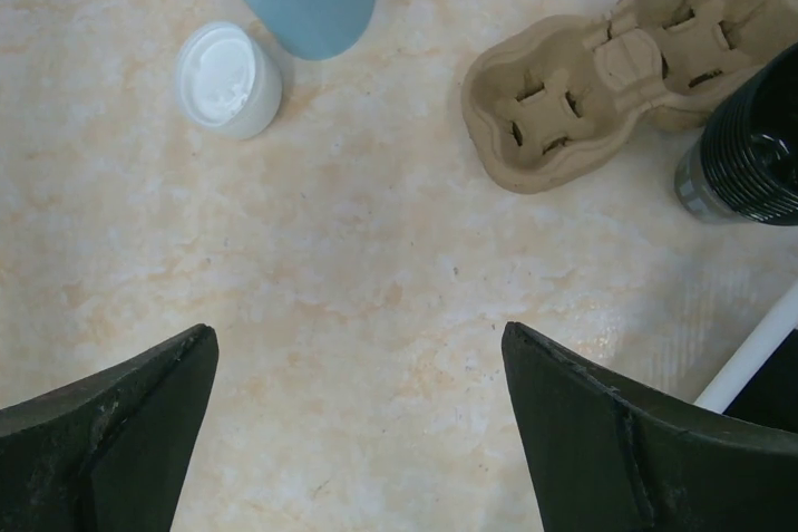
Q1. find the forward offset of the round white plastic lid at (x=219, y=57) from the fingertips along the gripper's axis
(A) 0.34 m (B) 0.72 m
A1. A

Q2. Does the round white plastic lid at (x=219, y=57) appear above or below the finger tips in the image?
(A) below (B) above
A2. B

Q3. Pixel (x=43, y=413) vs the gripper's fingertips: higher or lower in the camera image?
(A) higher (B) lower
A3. B

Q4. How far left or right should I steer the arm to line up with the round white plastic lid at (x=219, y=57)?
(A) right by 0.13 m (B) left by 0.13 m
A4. B

